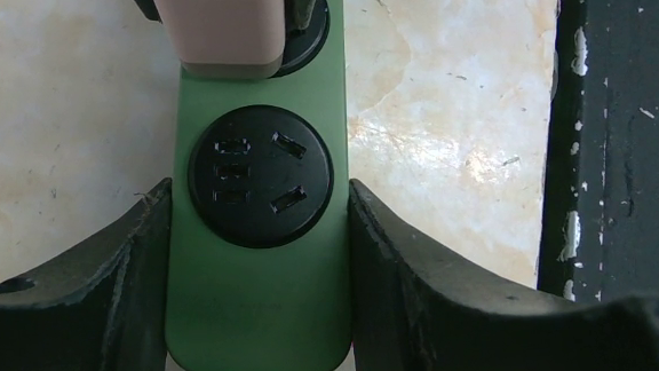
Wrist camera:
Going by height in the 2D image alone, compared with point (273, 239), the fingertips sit higher.
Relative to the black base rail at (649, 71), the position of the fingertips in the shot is lower.
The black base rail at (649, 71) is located 14.0 cm from the end effector's fingertips.
